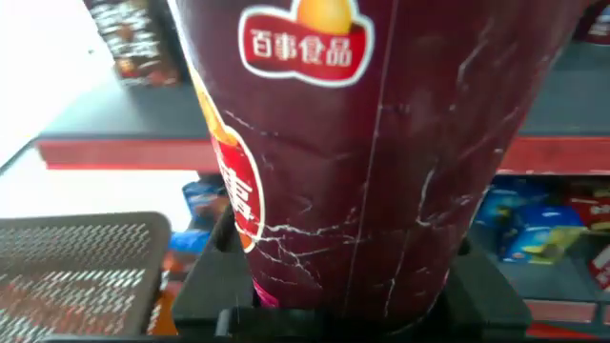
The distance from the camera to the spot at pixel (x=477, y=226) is 710 mm.
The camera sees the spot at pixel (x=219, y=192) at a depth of 706 mm.
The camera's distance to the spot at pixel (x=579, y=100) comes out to 355 mm.
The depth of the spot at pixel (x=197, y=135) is 360 mm.
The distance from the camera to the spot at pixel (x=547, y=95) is 363 mm.
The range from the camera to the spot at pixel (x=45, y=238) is 354 mm.
